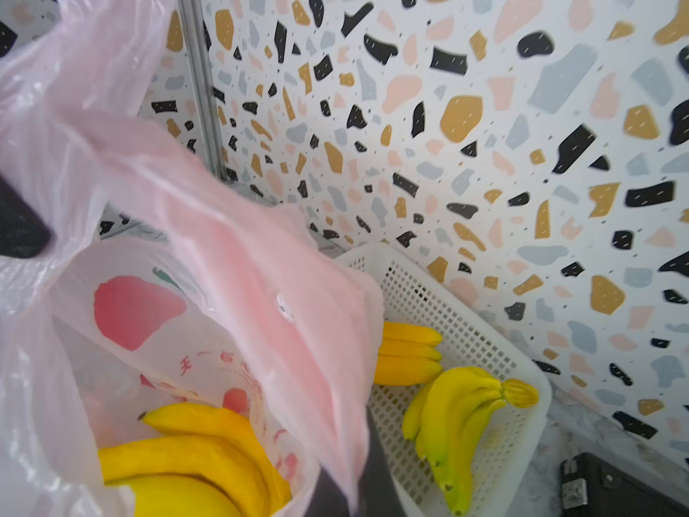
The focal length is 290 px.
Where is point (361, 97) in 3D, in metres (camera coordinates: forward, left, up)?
(0.485, -0.030, 0.253)

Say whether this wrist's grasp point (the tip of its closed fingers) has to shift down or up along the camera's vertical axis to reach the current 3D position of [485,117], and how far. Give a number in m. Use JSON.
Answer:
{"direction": "up", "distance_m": 0.233}

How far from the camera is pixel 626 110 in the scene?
31.1 centimetres

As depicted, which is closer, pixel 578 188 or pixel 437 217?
pixel 578 188

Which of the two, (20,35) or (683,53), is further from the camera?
(20,35)

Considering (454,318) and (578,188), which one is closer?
(578,188)

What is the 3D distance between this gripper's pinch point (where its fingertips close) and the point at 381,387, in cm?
38.9

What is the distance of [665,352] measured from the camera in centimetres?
39.6

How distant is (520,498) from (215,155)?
0.89 meters

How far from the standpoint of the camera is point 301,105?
56.2cm

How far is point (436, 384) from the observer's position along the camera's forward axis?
378 millimetres

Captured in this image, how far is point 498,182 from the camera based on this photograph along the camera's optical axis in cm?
42.4

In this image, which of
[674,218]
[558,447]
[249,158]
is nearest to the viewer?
[674,218]

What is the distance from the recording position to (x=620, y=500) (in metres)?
0.34

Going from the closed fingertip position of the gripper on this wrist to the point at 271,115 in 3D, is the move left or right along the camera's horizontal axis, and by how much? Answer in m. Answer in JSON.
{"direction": "left", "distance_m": 0.157}

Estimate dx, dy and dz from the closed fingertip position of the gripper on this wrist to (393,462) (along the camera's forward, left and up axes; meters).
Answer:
(0.294, -0.063, -0.207)

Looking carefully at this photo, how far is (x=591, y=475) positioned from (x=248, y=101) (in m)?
0.82

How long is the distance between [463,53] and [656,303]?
0.41 meters

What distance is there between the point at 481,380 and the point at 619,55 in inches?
15.11

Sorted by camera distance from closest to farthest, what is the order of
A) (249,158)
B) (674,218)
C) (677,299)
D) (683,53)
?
(683,53), (674,218), (677,299), (249,158)

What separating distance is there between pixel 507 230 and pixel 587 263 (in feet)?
0.37

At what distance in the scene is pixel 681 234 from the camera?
13.03 inches

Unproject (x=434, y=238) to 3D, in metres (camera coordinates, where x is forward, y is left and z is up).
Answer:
(0.533, -0.169, 0.035)

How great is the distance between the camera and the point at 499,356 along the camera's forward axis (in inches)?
16.86

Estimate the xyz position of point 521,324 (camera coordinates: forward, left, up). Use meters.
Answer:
(0.511, -0.320, -0.111)

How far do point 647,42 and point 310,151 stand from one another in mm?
497

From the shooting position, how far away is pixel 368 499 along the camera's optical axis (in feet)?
0.20
